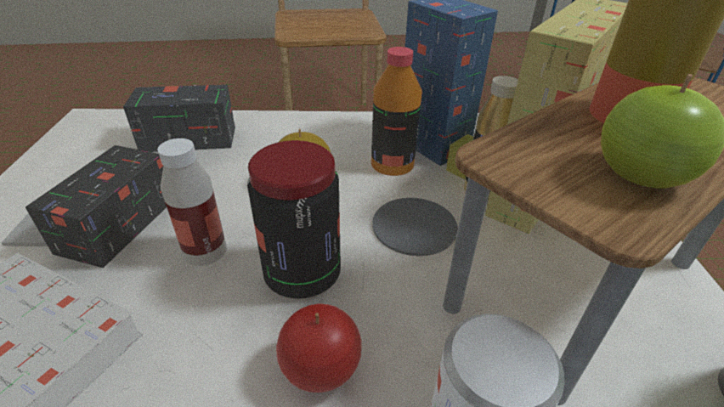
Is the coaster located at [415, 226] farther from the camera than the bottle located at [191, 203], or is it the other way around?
the coaster

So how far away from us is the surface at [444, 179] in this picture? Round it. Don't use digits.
twenty-three inches

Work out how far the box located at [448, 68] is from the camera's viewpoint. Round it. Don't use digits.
twenty-one inches

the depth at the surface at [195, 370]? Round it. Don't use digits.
fifteen inches

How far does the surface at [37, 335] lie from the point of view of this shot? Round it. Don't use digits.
fourteen inches

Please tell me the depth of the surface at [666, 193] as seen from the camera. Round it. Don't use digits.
eleven inches

